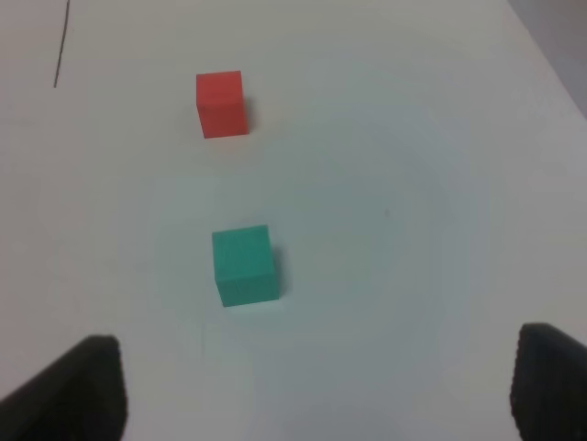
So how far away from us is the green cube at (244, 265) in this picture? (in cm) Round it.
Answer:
Roughly 38 centimetres.
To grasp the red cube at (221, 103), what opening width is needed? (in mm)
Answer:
I'd put it at 40 millimetres.
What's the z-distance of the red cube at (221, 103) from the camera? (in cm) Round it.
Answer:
About 48 centimetres.
